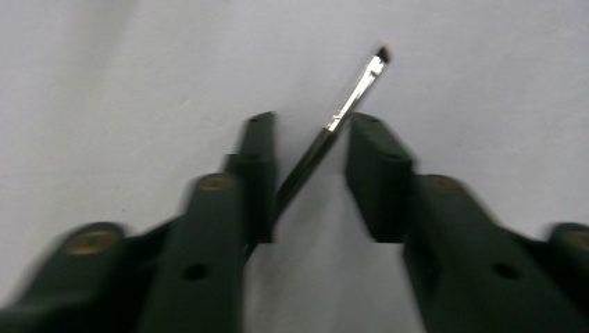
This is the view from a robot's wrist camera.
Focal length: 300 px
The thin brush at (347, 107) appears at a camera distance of 10.7 cm.
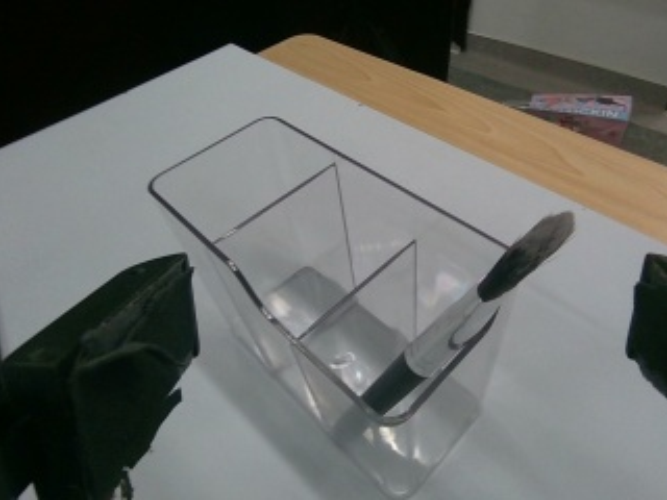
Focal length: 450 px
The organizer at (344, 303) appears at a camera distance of 15.1 cm.
